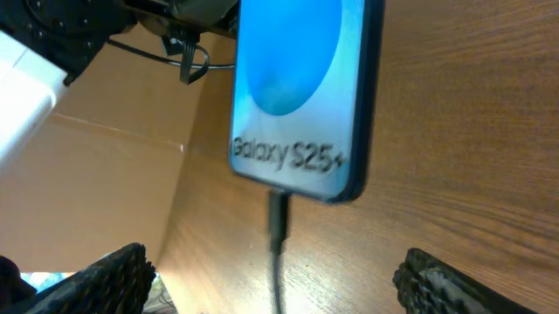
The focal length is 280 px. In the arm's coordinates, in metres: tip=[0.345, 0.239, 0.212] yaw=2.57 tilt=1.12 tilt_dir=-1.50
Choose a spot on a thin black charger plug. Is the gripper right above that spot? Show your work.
Thin black charger plug: at (279, 217)
Where the gripper would land: (498, 265)
Gap right in the picture ~ -0.012 m
Gap up in the picture ~ 0.017 m
Picture right, in the arm's axes = (cos(yaw), sin(yaw)) = (cos(2.57), sin(2.57)) = (-0.841, 0.541)
Picture up, in the arm's axes = (-sin(yaw), cos(yaw)) = (-0.541, -0.841)
Move = gap right * picture right + gap up * picture up = -0.012 * (-0.841, 0.541) + 0.017 * (-0.541, -0.841) = (0.001, -0.021) m
Goal = tip + move = (0.345, 0.239) + (0.001, -0.021) = (0.346, 0.218) m
Distance to move = sqrt(0.001**2 + (-0.021)**2) = 0.021 m
Lined up (within 0.02 m)? 0.021 >= 0.02, so no
